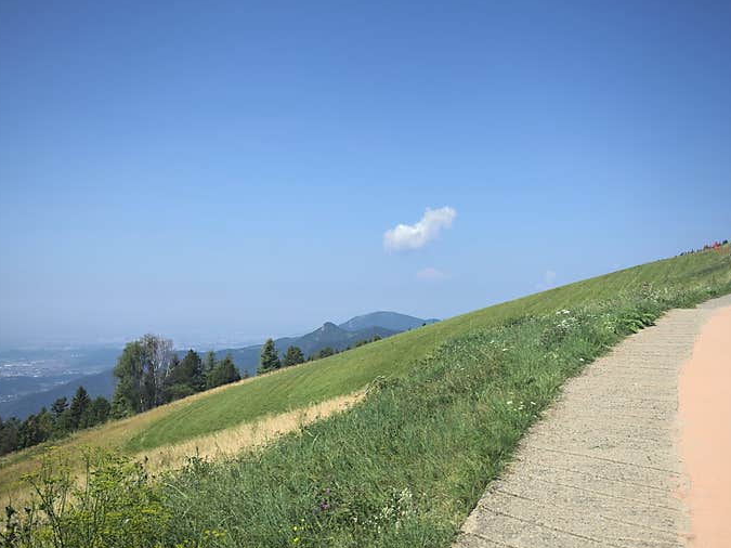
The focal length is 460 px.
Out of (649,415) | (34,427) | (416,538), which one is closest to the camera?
(416,538)

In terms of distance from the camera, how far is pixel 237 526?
498 centimetres

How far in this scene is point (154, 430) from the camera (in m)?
40.4

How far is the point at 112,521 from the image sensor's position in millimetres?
4538

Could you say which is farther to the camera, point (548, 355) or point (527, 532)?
point (548, 355)

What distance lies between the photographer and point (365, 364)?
38.4 m

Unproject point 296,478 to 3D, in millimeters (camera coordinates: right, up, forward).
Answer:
(-936, -2808, 6248)

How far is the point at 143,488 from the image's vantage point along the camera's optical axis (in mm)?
6099

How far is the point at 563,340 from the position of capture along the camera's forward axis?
1072cm

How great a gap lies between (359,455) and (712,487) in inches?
166

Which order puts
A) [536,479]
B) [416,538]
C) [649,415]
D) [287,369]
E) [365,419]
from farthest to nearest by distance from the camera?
1. [287,369]
2. [365,419]
3. [649,415]
4. [536,479]
5. [416,538]

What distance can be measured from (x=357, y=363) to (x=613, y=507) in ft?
119

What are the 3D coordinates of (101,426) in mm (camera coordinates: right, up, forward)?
(-30300, -17760, 54344)

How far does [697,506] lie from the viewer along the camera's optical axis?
4106mm

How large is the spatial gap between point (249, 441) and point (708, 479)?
10.8 metres

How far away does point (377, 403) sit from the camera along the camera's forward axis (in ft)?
32.6

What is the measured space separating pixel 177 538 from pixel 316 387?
33.1 meters

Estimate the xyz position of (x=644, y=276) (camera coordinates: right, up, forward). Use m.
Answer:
(26.60, -0.39, 42.73)

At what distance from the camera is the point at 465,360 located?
11.5 meters

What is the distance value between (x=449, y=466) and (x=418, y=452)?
87cm

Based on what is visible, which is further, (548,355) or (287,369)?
(287,369)

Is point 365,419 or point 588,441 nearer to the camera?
point 588,441

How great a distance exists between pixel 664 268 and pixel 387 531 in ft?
161
